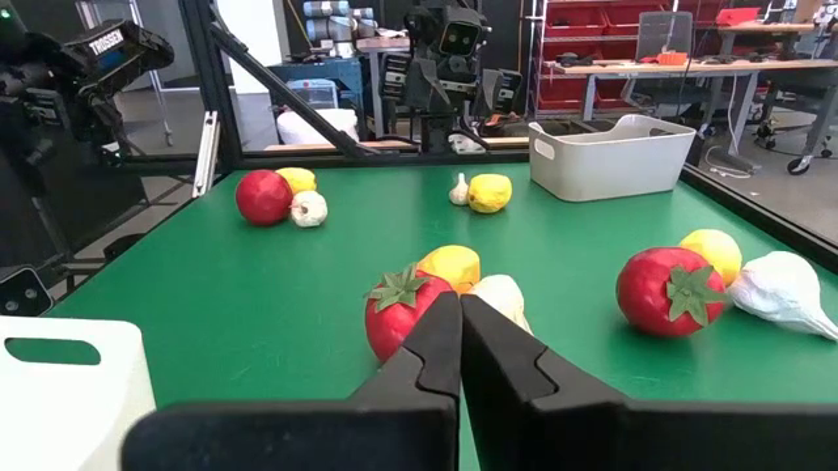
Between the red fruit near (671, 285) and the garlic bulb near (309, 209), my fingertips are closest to the red fruit.
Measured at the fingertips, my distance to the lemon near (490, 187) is 42.9 centimetres.
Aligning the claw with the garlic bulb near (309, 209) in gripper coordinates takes 14.2 centimetres to the left and 8.9 centimetres down.
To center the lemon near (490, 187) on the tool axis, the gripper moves 7.5 centimetres to the right and 7.0 centimetres down.
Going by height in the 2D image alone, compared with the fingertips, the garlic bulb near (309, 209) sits higher.
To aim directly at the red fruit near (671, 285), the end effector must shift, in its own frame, down.
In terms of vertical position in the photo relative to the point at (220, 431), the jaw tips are further up.
